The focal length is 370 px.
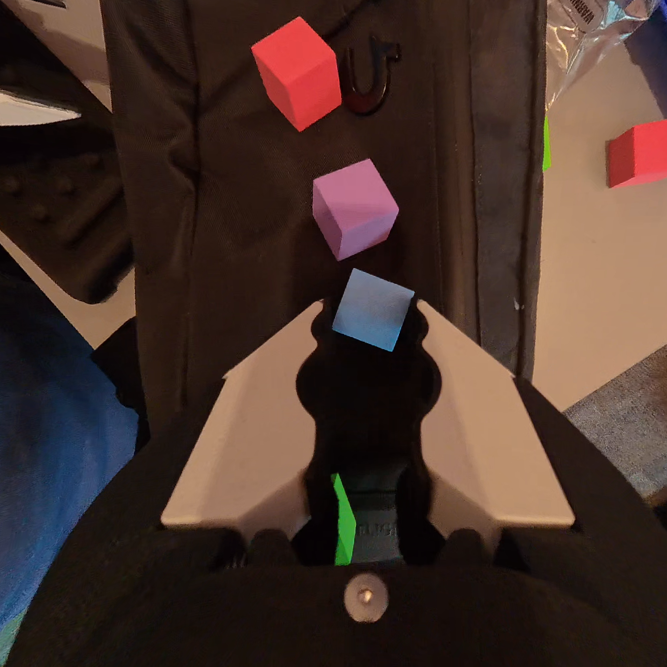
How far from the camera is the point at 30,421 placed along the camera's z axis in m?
0.355

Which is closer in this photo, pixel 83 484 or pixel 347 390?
pixel 347 390

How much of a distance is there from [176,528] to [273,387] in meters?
0.036

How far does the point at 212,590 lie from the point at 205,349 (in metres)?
0.133

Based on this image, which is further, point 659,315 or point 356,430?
point 659,315

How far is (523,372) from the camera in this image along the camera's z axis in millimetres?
166

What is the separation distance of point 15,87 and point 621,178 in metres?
0.352

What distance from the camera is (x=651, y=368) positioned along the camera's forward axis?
1.153m

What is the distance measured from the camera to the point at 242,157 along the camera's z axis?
0.186 meters

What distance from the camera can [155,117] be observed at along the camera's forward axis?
188mm

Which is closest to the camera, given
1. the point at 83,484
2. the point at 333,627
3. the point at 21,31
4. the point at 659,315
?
the point at 333,627

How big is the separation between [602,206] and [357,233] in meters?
0.165

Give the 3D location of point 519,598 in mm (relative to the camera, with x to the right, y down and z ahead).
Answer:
(25, 35, 47)

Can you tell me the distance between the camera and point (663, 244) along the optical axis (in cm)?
20.4

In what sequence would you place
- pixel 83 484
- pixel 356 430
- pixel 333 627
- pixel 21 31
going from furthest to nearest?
1. pixel 83 484
2. pixel 21 31
3. pixel 356 430
4. pixel 333 627

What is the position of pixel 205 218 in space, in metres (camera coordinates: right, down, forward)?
(-0.059, -0.054, 0.186)

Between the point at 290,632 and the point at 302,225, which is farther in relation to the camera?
the point at 302,225

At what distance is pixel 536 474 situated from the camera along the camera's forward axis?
6.6 centimetres

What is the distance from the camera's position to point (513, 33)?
0.140 m

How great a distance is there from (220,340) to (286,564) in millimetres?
128

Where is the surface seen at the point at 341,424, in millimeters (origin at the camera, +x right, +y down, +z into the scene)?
(5, 40, 164)

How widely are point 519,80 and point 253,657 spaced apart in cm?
18.9

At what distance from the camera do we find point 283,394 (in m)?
0.089
